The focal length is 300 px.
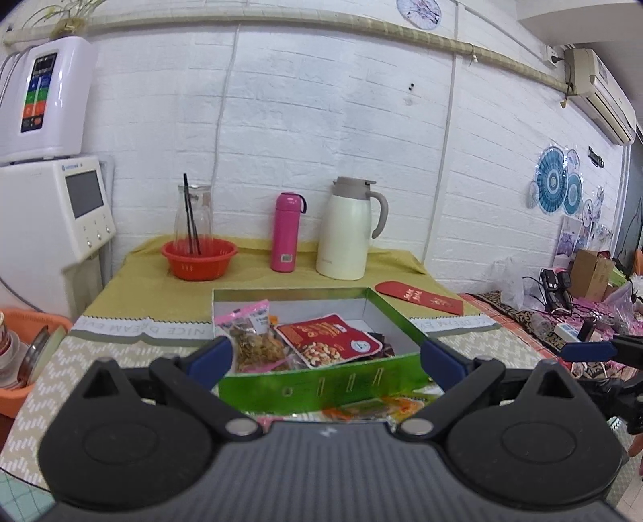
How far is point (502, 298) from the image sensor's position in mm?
972

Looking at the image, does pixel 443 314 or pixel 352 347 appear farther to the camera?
pixel 443 314

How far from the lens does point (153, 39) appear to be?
50.9cm

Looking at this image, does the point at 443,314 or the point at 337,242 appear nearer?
the point at 443,314

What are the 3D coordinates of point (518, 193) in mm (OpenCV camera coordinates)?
(752, -293, 1009)

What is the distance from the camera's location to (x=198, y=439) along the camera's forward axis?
0.051 metres

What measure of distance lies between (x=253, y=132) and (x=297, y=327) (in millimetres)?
525

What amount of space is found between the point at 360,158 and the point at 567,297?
1072mm

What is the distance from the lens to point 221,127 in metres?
0.666

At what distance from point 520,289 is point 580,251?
0.722 meters

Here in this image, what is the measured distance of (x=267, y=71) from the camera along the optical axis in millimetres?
645

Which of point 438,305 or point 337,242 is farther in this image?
point 337,242

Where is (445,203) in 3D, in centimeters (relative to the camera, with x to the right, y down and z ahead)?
(37.6, -20.8, 92.3)

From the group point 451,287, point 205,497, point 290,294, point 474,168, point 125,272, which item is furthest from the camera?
point 451,287

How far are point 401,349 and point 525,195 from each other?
0.998 metres

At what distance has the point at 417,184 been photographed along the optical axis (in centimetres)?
87.7

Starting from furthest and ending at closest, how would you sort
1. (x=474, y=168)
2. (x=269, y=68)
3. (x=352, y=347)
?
(x=474, y=168), (x=269, y=68), (x=352, y=347)

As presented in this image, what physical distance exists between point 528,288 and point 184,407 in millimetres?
1220

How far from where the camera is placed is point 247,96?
25.80 inches

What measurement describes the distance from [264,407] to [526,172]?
123.5 centimetres

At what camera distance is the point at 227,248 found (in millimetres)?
697

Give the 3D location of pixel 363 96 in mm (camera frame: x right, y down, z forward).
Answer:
(91, -477, 737)

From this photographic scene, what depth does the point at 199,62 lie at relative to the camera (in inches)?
22.84
